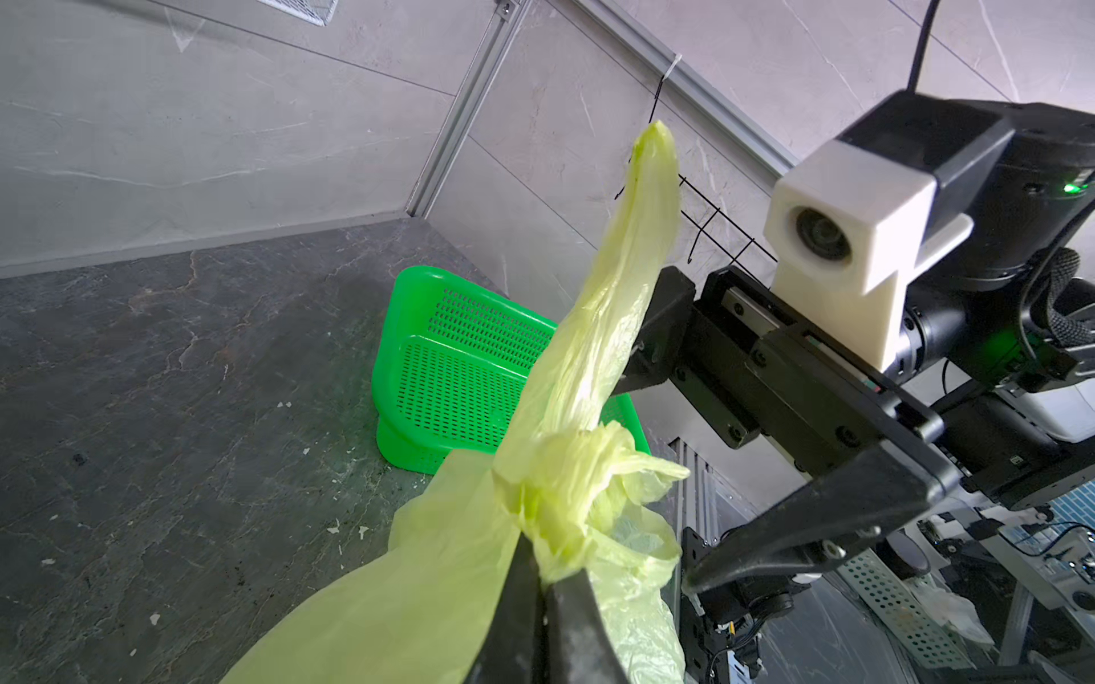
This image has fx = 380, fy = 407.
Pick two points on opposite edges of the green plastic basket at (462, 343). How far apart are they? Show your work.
True size ≈ 25.6 cm
Opposite edges: (396, 466), (483, 288)
Size in pixels = √((483 − 396)² + (466 − 288)²) = 198 px
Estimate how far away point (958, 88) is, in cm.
52.0
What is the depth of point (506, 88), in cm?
70.9
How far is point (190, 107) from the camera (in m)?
0.371
